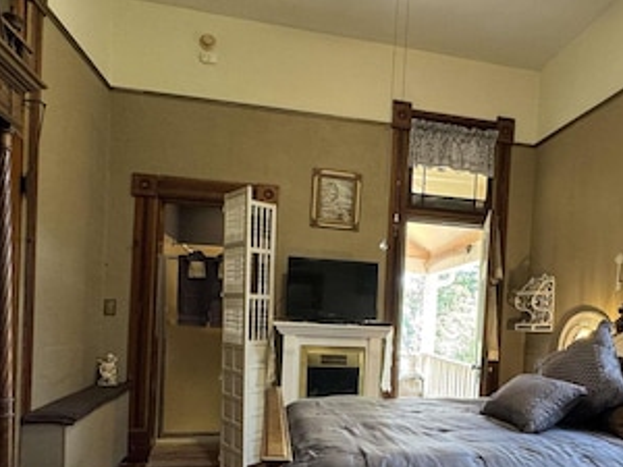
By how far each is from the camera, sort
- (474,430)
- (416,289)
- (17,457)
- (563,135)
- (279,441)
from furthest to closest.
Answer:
(416,289) → (563,135) → (17,457) → (474,430) → (279,441)

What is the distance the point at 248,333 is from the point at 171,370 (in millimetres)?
1600

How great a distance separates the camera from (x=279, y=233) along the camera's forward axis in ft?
15.1

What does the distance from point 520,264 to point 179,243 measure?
323 cm

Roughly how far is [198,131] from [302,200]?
3.08 feet

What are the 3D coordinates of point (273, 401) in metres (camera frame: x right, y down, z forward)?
(-0.14, 0.68, 2.13)

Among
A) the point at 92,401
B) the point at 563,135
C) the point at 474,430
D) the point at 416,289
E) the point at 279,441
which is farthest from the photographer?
the point at 416,289

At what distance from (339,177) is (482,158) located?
1.29 metres

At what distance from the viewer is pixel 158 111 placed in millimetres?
4660

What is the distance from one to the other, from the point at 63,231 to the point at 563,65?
3.90 metres

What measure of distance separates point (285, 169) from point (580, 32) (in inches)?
99.6

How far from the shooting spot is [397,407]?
97.1 inches

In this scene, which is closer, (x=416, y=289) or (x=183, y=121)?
(x=183, y=121)

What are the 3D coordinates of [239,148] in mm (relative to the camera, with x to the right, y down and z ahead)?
(-511, -625, 4671)

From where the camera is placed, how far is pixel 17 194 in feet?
10.6

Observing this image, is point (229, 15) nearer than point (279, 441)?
No

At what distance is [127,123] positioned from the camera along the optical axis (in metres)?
4.65

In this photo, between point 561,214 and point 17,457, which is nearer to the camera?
point 17,457

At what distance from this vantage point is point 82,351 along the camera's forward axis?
4.07 metres

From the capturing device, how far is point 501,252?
15.3 feet

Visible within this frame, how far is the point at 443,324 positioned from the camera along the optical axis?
6236mm

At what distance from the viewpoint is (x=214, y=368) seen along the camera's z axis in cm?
535

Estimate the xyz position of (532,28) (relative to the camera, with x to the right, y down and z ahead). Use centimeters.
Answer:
(173, -154, 423)
